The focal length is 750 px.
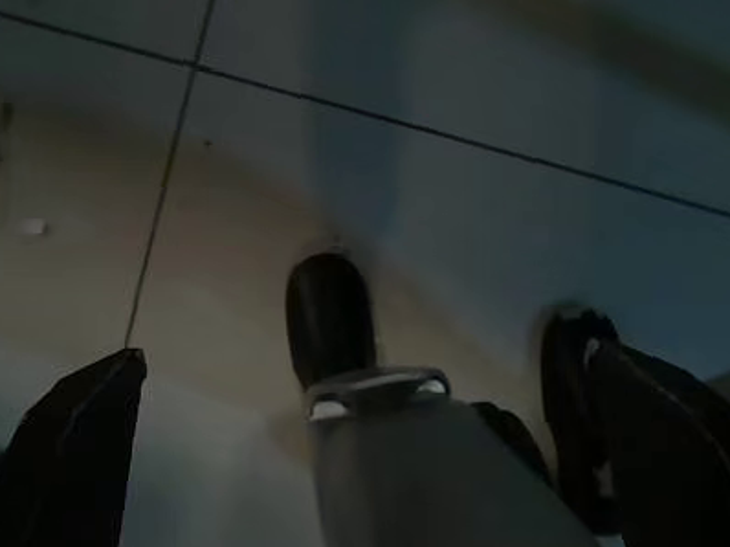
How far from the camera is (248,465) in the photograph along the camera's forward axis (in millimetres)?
618

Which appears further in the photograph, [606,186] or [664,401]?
[606,186]

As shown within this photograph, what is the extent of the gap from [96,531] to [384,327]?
54.7cm

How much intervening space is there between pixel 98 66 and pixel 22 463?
568mm

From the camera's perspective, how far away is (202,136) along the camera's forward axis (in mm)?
599

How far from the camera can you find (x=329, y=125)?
613 millimetres

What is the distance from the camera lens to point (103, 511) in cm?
9.1

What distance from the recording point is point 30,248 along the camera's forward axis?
58.4cm

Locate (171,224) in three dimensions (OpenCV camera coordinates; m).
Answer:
(-0.158, -0.040, 0.600)

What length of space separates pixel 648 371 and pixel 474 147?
21.76 inches

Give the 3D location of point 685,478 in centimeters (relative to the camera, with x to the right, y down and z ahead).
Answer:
(3.6, 2.3, 8.7)

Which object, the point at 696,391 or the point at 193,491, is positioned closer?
the point at 696,391

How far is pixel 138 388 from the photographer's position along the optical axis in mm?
106

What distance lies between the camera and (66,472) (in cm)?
7.9

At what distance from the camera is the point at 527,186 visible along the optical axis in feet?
2.117

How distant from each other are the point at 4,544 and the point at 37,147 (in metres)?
0.575

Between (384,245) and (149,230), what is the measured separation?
0.638 ft

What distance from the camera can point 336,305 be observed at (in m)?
0.602

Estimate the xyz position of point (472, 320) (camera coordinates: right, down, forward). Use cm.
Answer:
(9.2, 4.0, 64.4)

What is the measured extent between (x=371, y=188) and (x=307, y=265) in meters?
0.083

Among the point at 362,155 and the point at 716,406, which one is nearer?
the point at 716,406
